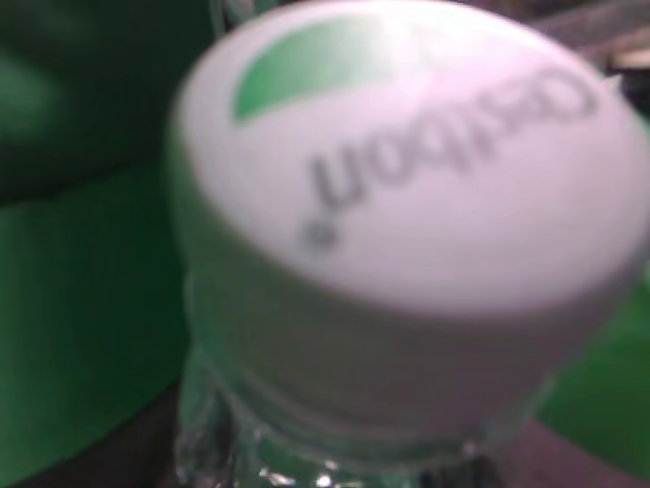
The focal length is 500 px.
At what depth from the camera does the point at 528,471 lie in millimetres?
63

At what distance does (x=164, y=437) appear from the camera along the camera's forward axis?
0.071 m
